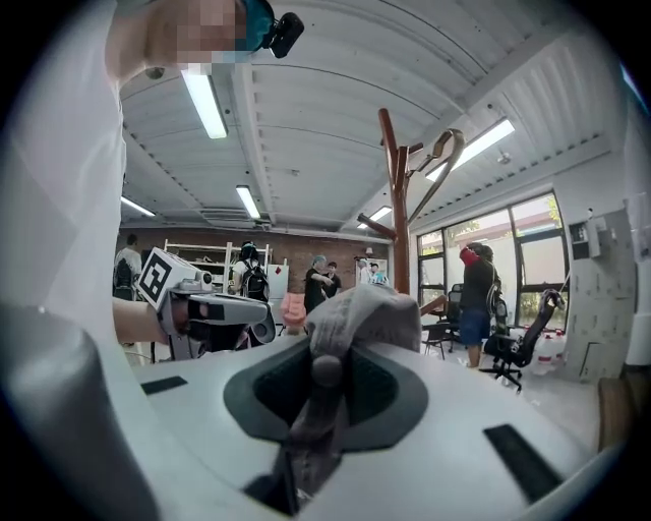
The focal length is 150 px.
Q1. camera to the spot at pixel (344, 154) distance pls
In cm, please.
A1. about 183.5cm

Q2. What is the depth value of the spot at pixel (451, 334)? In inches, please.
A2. about 83.3in

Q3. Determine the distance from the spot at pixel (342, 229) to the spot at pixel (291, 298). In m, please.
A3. about 2.339m

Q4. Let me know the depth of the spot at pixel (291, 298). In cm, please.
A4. about 347.5cm

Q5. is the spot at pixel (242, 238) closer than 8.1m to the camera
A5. yes

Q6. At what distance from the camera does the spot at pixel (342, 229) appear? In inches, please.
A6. about 169.9in

